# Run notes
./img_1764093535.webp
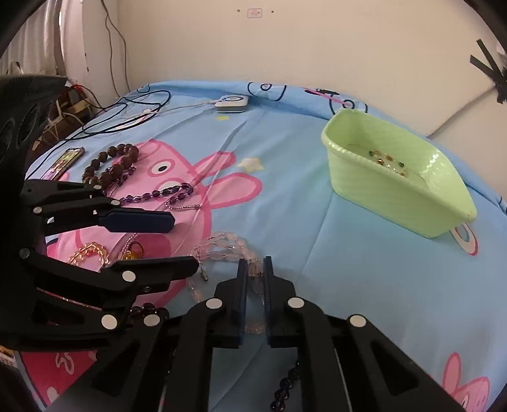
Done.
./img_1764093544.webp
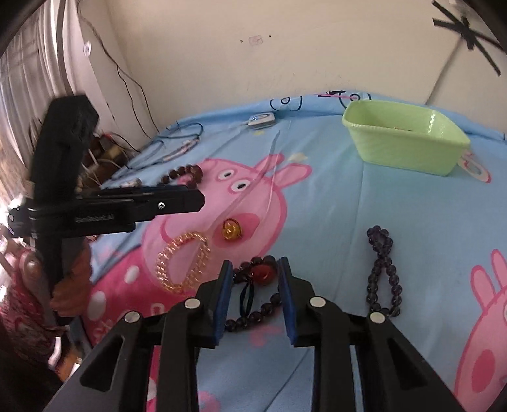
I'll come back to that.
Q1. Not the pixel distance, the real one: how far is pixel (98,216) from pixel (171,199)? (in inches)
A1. around 2.4 inches

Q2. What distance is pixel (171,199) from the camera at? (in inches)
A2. around 5.7 inches

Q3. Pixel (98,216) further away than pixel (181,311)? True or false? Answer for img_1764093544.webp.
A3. true

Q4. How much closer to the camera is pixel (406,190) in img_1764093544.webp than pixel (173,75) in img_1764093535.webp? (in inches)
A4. 11.2 inches

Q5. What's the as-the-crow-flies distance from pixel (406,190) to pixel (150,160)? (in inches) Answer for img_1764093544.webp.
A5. around 21.6 inches

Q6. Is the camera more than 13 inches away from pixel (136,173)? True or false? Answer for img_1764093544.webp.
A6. true

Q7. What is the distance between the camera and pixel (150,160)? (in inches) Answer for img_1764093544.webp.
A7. around 18.9 inches

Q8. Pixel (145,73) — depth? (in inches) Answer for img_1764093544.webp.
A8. around 22.0 inches

